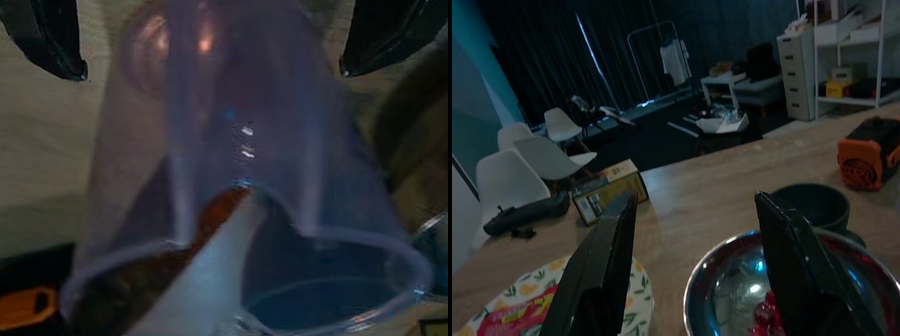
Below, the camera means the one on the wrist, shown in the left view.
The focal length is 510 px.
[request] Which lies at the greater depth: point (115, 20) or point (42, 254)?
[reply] point (42, 254)
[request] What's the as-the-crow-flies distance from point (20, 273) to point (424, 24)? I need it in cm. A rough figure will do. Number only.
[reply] 30
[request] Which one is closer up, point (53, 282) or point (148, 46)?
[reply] point (148, 46)
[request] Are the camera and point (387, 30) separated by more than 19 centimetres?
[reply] No.
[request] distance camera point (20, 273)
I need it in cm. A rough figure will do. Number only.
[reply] 32
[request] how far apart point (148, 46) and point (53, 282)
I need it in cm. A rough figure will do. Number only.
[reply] 19
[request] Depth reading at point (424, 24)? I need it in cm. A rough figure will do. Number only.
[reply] 9
